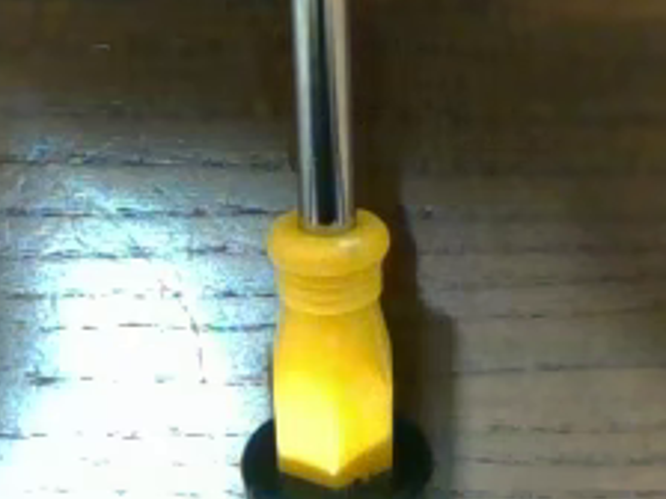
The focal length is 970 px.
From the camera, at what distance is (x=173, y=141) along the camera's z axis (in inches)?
3.47

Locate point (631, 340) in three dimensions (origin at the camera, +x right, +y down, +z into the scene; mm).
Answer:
(31, 9, 99)

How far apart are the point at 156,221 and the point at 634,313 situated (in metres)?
0.05

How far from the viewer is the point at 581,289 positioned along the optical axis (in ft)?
0.32

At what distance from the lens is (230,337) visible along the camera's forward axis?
0.321 ft

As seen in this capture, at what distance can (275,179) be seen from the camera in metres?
0.09

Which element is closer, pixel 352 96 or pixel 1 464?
pixel 352 96

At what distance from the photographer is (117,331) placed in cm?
9.7

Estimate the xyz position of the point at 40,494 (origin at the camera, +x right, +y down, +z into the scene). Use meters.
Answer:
(-0.031, 0.026, 0.107)

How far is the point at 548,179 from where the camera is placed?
91mm

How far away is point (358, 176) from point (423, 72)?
0.01m

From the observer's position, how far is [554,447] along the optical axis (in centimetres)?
10.5

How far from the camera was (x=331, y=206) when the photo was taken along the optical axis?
8.2 centimetres

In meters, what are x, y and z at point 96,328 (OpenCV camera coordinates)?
(-0.023, 0.008, 0.097)

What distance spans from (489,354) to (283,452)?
0.080 feet

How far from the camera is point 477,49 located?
8.5 centimetres

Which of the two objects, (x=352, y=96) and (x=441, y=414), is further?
(x=441, y=414)

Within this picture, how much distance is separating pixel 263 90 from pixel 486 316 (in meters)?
0.03

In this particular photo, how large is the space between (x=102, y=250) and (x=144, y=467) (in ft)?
0.09
